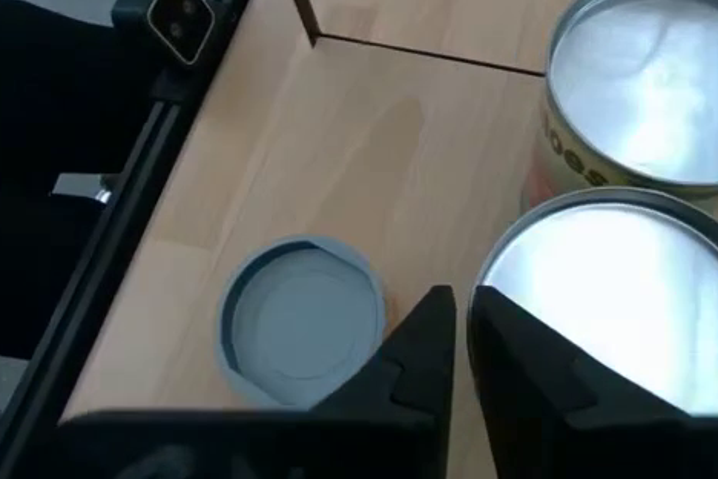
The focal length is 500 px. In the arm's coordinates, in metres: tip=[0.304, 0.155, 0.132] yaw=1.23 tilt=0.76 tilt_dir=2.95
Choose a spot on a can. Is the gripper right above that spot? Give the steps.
Can: pixel (614, 263)
Going straight down, the gripper lands at: (481, 376)
Offset right in the picture ~ 0.032 m
Offset up in the picture ~ 0.009 m
Picture right, in the arm's axes = (cos(yaw), sin(yaw)) = (cos(1.23), sin(1.23)) = (0.334, 0.942)
Picture up, in the arm's axes = (-sin(yaw), cos(yaw)) = (-0.942, 0.334)
Move = offset right * picture right + offset up * picture up = 0.032 * (0.334, 0.942) + 0.009 * (-0.942, 0.334) = (0.002, 0.033) m
Goal = tip + move = (0.304, 0.155) + (0.002, 0.033) = (0.306, 0.188) m
Length of the move = sqrt(0.002**2 + 0.033**2) = 0.033 m
Lined up (within 0.02 m)? 0.033 >= 0.02, so no
